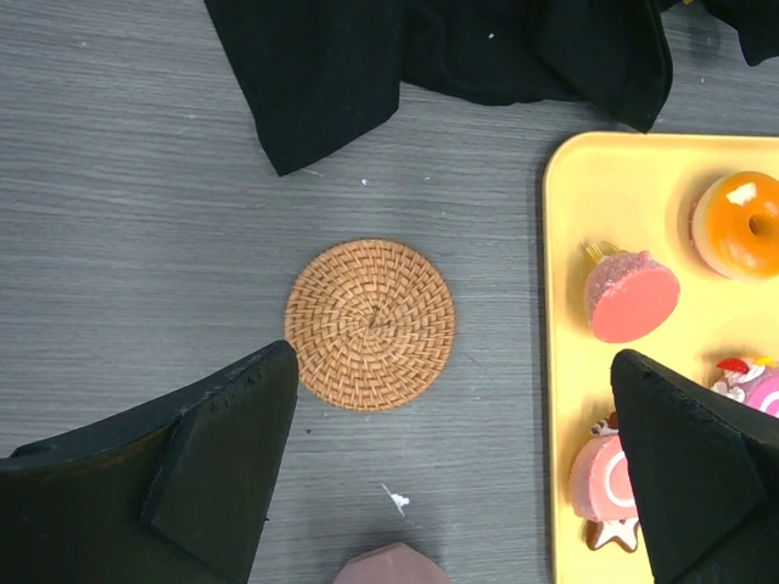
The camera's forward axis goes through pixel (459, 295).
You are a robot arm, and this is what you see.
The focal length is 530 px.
1. How would the fingertips need to move, in inches along the camera axes x right, y down, z forward, to reach the orange donut? Give x, y, z.
(7.0, -2.5, 6.6)
